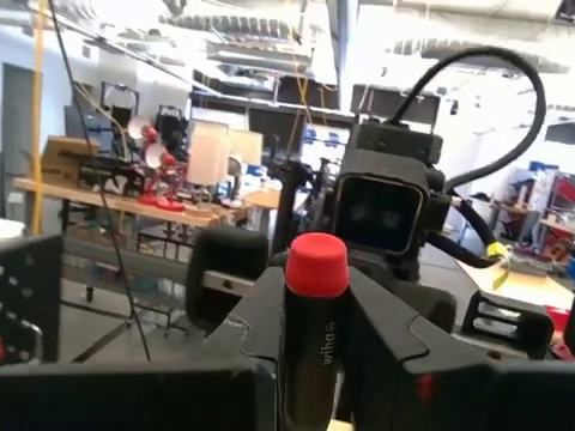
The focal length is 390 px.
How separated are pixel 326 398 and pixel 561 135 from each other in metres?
6.388

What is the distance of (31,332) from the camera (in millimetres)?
282

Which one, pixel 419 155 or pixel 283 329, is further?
pixel 419 155

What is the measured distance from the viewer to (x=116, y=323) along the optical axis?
2.745 meters

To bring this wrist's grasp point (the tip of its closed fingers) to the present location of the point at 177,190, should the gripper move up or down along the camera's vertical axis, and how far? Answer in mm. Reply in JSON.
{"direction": "up", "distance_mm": 160}

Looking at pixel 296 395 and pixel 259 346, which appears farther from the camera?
pixel 296 395

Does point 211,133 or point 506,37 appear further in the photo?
point 506,37

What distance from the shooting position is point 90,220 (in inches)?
105.60

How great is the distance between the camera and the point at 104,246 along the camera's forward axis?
2316 mm

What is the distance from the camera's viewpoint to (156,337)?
103.73 inches

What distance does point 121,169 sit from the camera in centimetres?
216.9

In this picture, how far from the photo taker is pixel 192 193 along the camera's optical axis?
2291 millimetres

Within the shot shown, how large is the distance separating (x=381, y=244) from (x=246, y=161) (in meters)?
2.243

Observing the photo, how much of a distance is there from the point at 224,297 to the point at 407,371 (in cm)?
17.0

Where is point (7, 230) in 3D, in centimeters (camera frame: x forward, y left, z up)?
(256.7, 189.4, -10.2)

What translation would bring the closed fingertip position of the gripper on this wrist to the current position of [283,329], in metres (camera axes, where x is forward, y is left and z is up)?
(-0.041, 0.009, 0.000)

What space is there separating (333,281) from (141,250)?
2.593 metres

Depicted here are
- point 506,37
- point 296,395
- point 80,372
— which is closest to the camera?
point 80,372

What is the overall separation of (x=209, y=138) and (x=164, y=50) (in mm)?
3832

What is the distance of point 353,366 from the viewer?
0.275 ft

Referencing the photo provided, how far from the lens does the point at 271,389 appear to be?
45mm

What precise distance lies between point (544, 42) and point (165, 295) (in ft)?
14.133

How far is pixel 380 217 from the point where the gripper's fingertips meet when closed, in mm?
113

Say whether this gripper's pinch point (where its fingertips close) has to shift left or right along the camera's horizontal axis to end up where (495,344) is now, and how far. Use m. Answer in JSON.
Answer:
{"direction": "right", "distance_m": 0.096}

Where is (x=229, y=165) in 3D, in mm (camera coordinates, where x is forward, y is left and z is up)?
(2291, 344, 292)

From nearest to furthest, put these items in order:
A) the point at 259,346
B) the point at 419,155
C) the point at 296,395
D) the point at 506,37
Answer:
1. the point at 259,346
2. the point at 296,395
3. the point at 419,155
4. the point at 506,37

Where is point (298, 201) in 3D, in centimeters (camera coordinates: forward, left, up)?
(119.0, -3.4, 4.2)
